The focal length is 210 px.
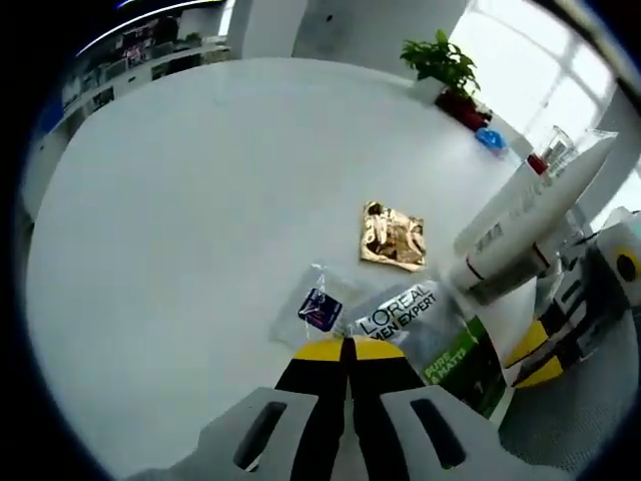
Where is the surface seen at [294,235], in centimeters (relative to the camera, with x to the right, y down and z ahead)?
(-3.4, -0.8, 15.5)

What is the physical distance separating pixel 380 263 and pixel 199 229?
14.1 cm

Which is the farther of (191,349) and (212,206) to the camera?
(212,206)

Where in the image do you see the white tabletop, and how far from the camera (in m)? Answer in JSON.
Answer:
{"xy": [190, 190], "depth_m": 0.150}

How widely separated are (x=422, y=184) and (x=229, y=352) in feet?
0.87

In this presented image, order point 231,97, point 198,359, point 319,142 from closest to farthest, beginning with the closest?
point 198,359 < point 319,142 < point 231,97

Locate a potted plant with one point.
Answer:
(445, 65)

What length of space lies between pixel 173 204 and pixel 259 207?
81 millimetres

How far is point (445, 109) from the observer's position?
766mm

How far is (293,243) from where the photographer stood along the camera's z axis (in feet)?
0.50

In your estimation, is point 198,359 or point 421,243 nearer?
point 198,359

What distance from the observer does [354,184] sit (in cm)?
20.9

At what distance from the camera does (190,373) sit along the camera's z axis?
83mm

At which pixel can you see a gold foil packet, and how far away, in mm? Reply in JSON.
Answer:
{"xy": [393, 236], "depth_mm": 179}

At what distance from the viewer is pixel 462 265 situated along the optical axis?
0.509 feet

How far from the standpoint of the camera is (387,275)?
0.16 meters

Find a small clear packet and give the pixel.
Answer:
[318, 306]

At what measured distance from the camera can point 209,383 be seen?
0.08 metres

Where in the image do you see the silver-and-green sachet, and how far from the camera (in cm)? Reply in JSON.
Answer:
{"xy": [433, 339], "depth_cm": 13.5}

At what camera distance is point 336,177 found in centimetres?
20.7

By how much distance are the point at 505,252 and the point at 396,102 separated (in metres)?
0.58

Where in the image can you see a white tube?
(531, 218)

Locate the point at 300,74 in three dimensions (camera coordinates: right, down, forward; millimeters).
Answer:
(-118, -510, 466)
